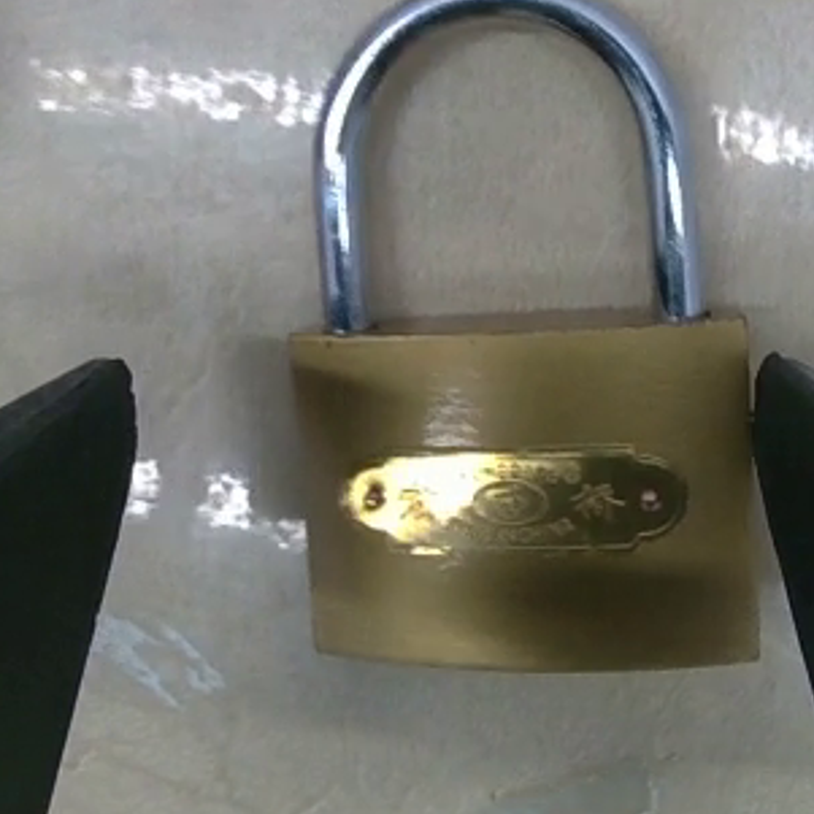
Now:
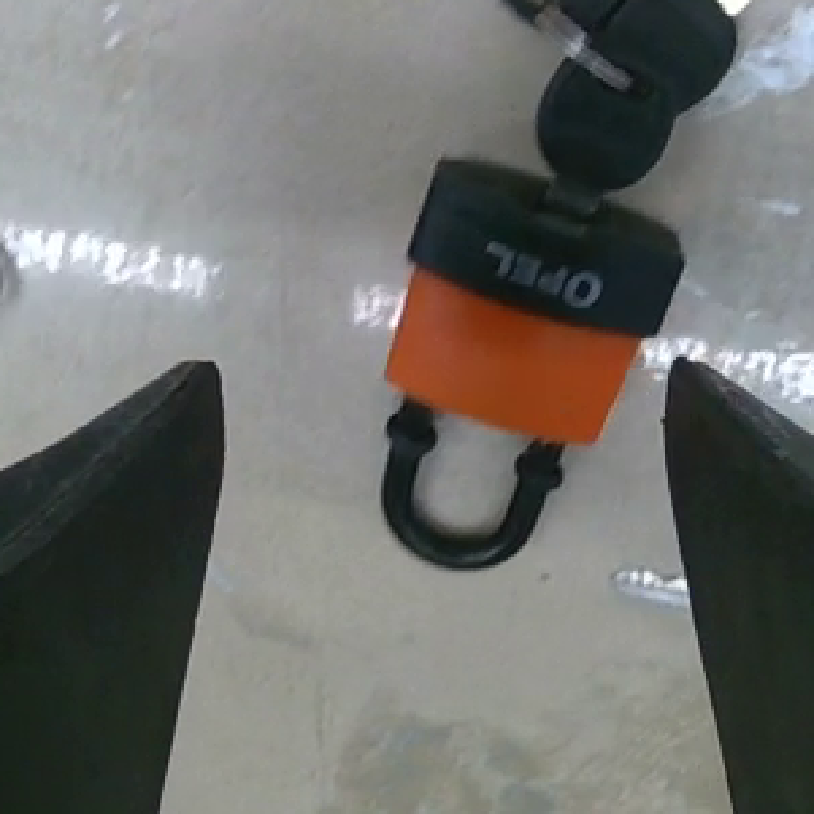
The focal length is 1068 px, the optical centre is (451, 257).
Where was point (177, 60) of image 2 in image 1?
out of view
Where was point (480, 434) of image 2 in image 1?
out of view
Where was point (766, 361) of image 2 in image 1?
out of view
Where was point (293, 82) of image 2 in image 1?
out of view
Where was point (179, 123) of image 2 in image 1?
out of view
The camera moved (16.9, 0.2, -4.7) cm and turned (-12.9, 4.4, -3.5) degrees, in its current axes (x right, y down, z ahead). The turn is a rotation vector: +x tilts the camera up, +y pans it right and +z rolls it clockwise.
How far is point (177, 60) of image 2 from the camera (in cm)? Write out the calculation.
Same point in image 1: out of view, so can't triangulate
Depth by eye ≈ 19.7 cm
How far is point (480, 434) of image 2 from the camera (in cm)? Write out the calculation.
Same point in image 1: out of view, so can't triangulate
Depth by eye ≈ 21.6 cm
